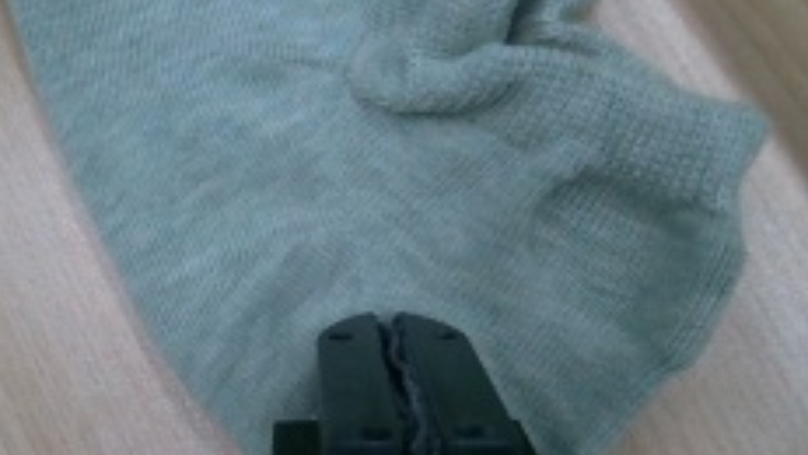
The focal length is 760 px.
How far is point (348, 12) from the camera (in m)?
0.11
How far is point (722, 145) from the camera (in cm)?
8.5
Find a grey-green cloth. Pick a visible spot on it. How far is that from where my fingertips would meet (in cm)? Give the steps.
Where the fingertips would meet: pixel (380, 369), depth ≈ 11.2 cm
Grey-green cloth: pixel (365, 138), depth ≈ 11.0 cm
Forward = object depth - fingertip depth = 11.0 - 11.2 = -0.2 cm
Right of the fingertips ≈ -0.2 cm
Down from the fingertips ≈ -3.3 cm
Straight-line distance = sqrt(forward^2 + right^2 + down^2) = sqrt((-0.2)^2 + (-0.2)^2 + (-3.3)^2) = 3.3 cm
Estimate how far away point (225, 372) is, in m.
0.10
